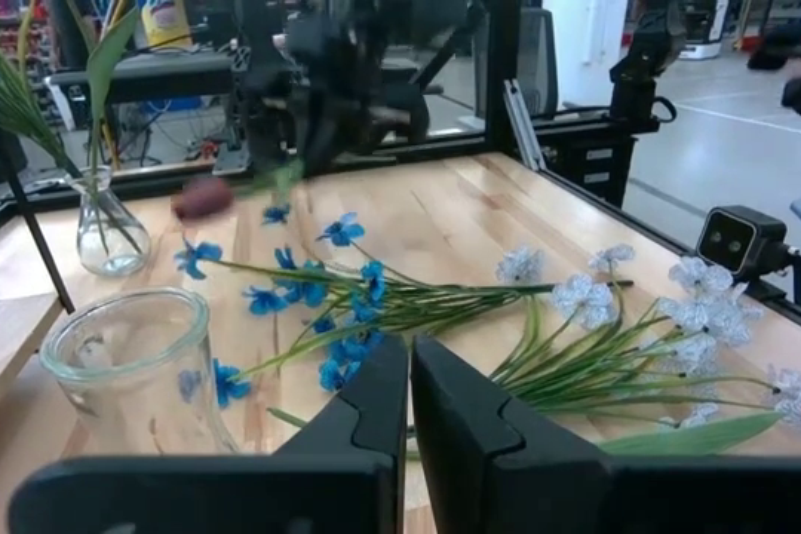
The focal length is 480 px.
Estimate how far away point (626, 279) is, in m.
0.450
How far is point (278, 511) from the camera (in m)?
0.036
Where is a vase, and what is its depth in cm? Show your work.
Location: (114, 245)
Edges: (96, 167), (120, 275)
Span in pixels = √((120 - 96)² + (275 - 167)²) = 111 px
Actual span ≈ 11.3 cm
Distance from the camera = focal length × actual span / span in pixels = 480 × 11.3 / 111 = 48.9 cm
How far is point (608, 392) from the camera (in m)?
0.295
